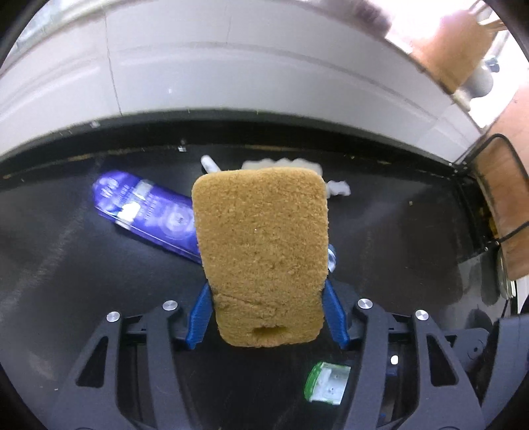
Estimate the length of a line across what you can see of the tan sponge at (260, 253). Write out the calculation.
Physical size ≈ 6.0 cm
Endpoints: (202, 261), (327, 246)
Apparent size = √((327 - 202)² + (261 - 246)²) = 126 px
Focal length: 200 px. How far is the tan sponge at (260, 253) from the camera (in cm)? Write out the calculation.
Distance = focal length · physical size / apparent size = 200 · 6.0 / 126 = 9.5 cm
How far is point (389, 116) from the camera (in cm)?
21.9
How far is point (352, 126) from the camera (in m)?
0.235
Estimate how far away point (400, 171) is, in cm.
29.2
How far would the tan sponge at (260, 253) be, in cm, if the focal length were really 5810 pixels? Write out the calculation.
Distance = focal length · physical size / apparent size = 5810 · 6.0 / 126 = 276.7 cm
